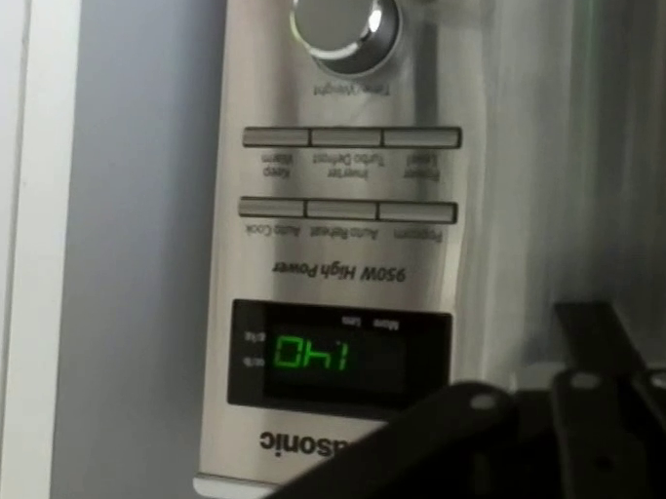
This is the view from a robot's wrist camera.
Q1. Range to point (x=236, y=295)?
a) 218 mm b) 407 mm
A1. a

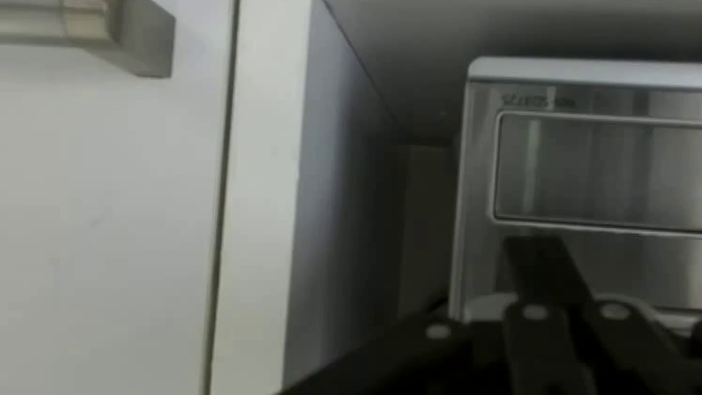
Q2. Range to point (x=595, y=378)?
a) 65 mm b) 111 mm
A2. b

